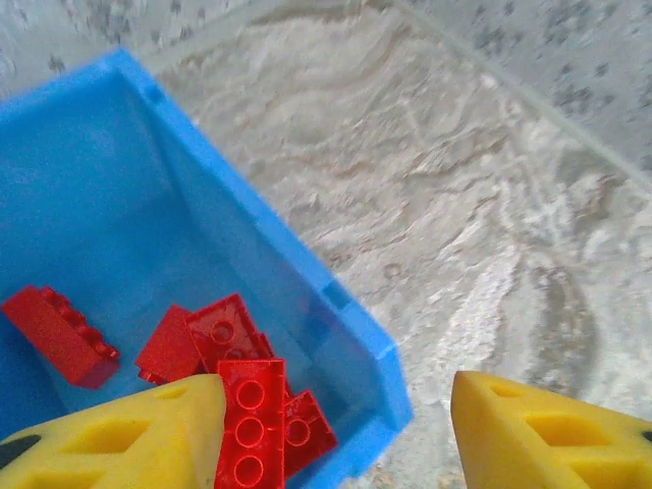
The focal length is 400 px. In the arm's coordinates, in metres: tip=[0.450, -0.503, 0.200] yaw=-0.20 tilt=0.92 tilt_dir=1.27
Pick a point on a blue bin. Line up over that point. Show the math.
Blue bin: at (125, 214)
Spot straight below the gripper: (304, 423)
Offset right in the picture ≈ -0.129 m
Offset up in the picture ≈ 0.134 m
Picture right, in the arm's axes = (cos(yaw), sin(yaw)) = (cos(-0.20), sin(-0.20)) = (0.980, -0.199)
Picture up, in the arm's axes = (-sin(yaw), cos(yaw)) = (0.199, 0.980)
Move = offset right · picture right + offset up · picture up = -0.129 · (0.980, -0.199) + 0.134 · (0.199, 0.980) = (-0.100, 0.157) m
Goal = tip + move = (0.450, -0.503) + (-0.100, 0.157) = (0.350, -0.346) m
Distance to move = √((-0.100)² + 0.157²) = 0.186 m
Lined up to begin with (within 0.02 m)? 0.186 ≥ 0.02, so no
